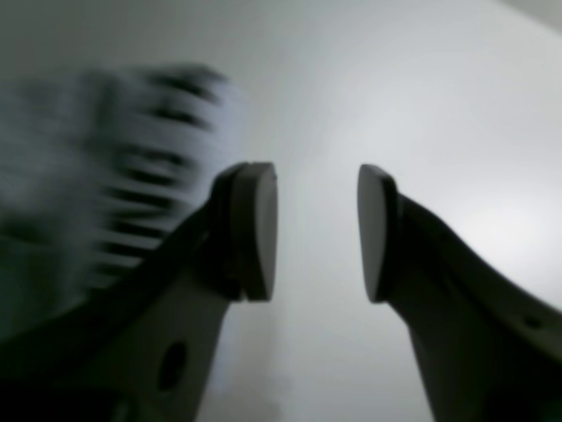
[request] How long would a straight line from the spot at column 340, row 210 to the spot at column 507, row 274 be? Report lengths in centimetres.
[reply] 17.1 cm
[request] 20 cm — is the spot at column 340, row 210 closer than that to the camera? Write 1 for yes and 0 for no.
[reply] 0
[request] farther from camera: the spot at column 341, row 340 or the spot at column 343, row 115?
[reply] the spot at column 343, row 115
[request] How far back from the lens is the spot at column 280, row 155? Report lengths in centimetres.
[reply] 26.0 cm
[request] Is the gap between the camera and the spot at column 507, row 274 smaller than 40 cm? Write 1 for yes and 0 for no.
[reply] 1
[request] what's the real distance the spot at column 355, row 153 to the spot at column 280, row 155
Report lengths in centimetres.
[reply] 6.6 cm
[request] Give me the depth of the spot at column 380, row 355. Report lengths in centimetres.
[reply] 23.9 cm
